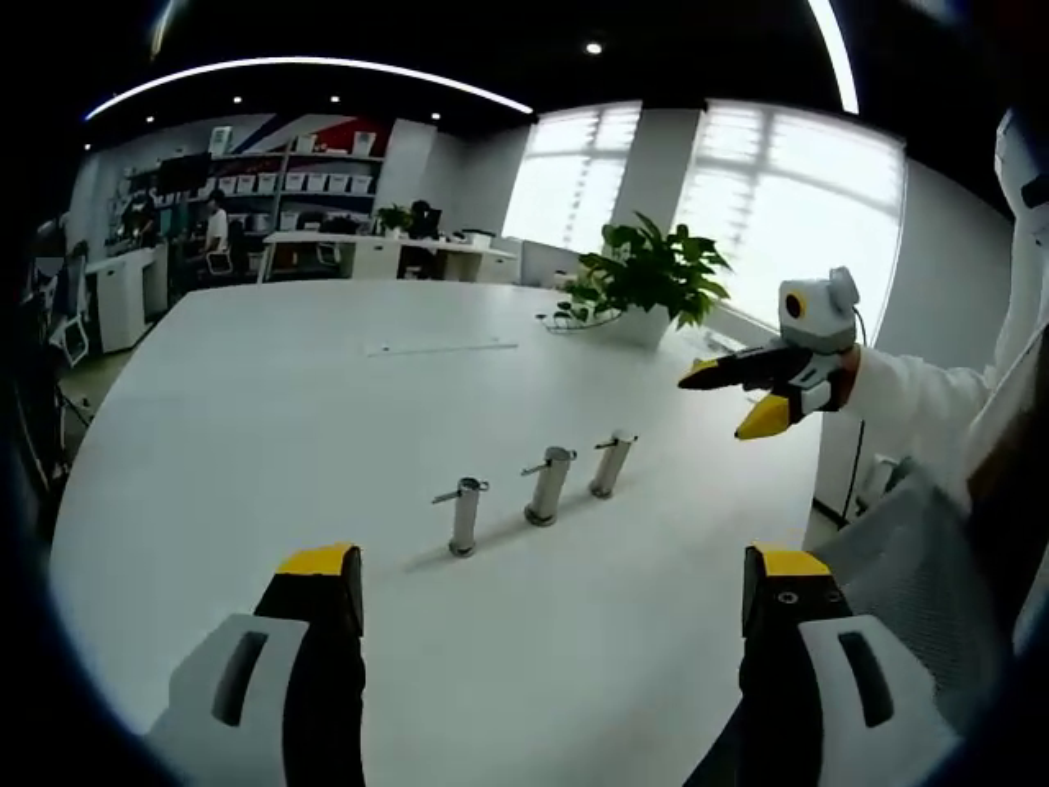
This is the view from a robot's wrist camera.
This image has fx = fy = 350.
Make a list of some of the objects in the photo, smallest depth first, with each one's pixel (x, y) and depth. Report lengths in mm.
- silver metal cylinder: [466, 495], 194 mm
- silver metal cylinder: [541, 510], 261 mm
- silver metal cylinder: [615, 451], 299 mm
- green potted plant: [646, 279], 822 mm
- white desk: [374, 258], 2425 mm
- white cabinet: [372, 261], 2432 mm
- green potted plant: [394, 220], 2745 mm
- white storage box: [315, 182], 3344 mm
- white storage box: [363, 145], 3454 mm
- white storage box: [338, 182], 3553 mm

